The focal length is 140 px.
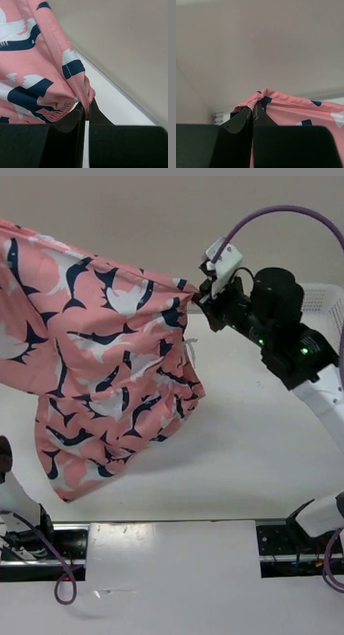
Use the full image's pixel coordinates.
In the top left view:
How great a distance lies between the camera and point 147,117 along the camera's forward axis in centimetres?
65.0

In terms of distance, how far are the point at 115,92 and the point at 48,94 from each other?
0.59 meters

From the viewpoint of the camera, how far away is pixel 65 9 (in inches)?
26.74

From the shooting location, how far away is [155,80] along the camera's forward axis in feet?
1.76

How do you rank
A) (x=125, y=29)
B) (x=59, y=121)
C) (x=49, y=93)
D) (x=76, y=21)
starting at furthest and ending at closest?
(x=76, y=21)
(x=125, y=29)
(x=49, y=93)
(x=59, y=121)

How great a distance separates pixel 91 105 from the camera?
0.12 metres

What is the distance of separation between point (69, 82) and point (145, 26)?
1.431 feet

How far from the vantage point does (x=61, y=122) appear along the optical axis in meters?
0.08

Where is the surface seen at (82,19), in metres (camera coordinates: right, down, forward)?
(-0.008, -0.299, 0.639)

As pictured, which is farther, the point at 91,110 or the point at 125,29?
the point at 125,29

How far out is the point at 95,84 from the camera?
693 mm

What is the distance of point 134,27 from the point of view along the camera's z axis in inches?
18.85

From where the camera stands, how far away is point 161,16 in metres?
0.40

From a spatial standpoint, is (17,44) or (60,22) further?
(60,22)

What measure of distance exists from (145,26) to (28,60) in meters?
0.44

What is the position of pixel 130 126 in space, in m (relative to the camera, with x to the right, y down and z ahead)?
(0.011, 0.010, 0.033)

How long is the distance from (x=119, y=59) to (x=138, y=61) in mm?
91

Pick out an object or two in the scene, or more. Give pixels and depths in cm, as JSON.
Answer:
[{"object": "shorts", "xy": [23, 70], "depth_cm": 13.6}]
